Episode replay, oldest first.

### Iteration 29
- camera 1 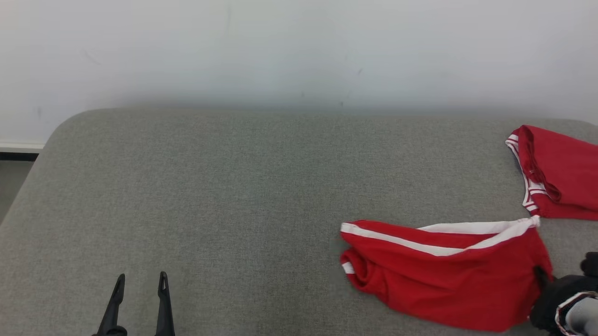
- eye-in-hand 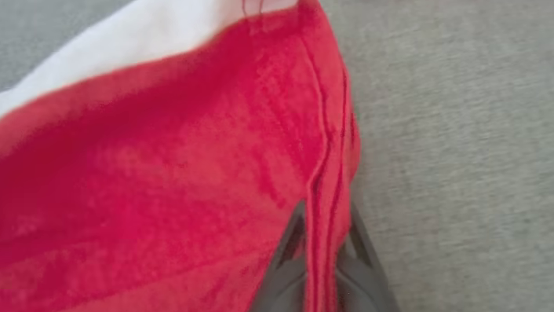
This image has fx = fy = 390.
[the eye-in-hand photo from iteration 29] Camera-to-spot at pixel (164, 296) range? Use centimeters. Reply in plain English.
Relative to the camera, the spot at pixel (164, 296) sits at a depth of 11.2 centimeters.

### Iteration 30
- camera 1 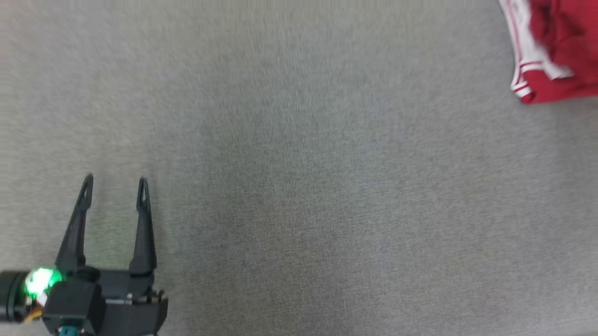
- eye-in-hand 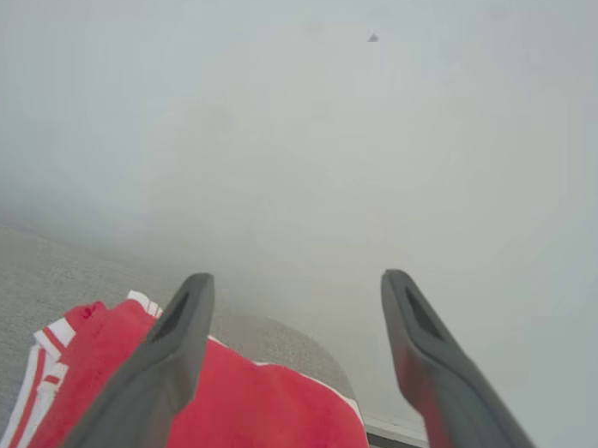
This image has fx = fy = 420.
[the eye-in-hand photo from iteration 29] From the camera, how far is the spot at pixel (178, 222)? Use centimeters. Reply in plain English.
From the lens, the spot at pixel (178, 222) is about 12.1 centimeters away.
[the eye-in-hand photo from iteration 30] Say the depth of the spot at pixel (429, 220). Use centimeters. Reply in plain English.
Seen from the camera, the spot at pixel (429, 220) lies at a depth of 42.0 centimeters.
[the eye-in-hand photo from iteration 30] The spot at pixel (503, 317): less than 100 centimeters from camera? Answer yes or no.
Yes.
